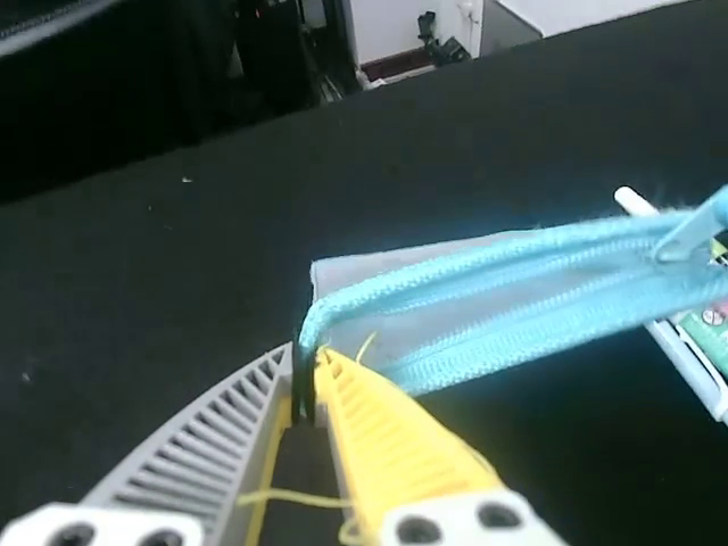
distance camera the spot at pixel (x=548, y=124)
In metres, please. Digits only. 0.427
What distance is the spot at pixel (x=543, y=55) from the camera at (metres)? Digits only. 0.496
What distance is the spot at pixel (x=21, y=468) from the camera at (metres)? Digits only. 0.309
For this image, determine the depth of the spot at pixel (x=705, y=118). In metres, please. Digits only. 0.398
